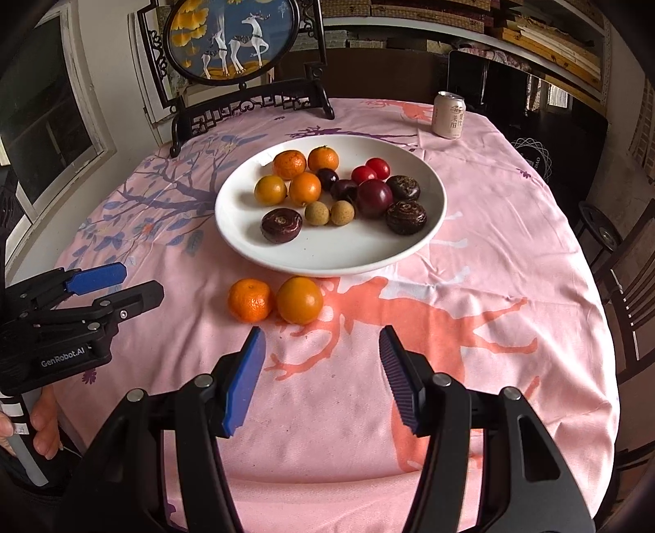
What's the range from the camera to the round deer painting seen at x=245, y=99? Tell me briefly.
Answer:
Approximately 18.9 inches.
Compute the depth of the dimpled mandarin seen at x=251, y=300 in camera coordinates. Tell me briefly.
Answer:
Depth: 7.4 inches.
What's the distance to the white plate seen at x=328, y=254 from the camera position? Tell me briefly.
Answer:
Around 9.3 inches.
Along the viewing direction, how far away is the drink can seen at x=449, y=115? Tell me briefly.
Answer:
14.6 inches, roughly.
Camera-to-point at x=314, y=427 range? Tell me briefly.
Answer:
The depth is 5.9 inches.
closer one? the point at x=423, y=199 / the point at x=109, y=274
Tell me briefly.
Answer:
It's the point at x=109, y=274.
